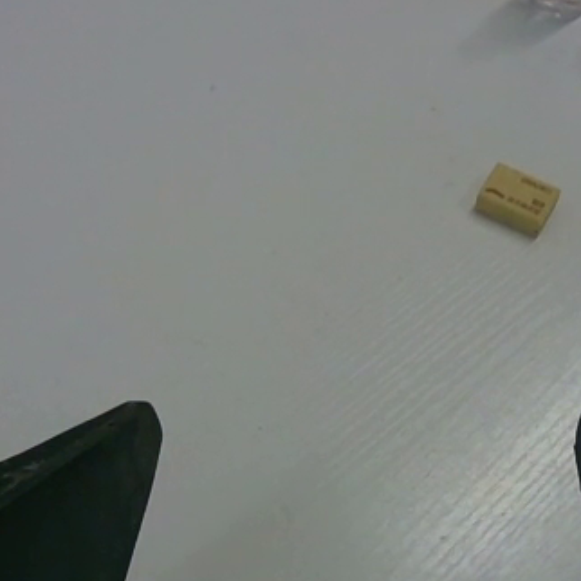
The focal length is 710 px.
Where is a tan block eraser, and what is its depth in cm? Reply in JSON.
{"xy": [516, 201], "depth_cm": 31.2}
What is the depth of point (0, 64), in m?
0.36
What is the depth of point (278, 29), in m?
0.37
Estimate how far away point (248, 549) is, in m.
0.26
